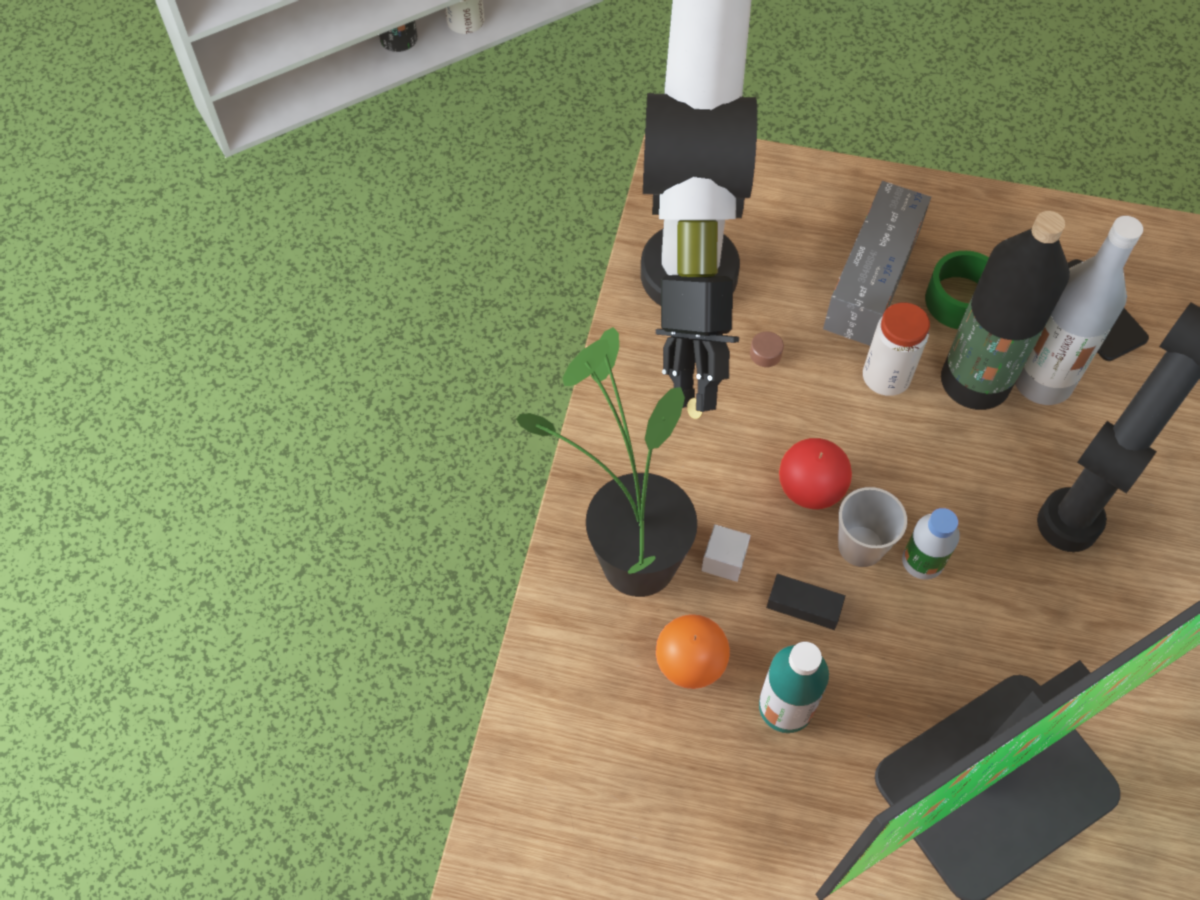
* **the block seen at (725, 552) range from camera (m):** 1.47
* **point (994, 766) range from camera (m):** 1.11
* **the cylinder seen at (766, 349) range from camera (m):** 1.63
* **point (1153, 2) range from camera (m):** 2.91
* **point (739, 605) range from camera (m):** 1.49
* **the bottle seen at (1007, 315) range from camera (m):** 1.44
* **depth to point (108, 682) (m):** 2.16
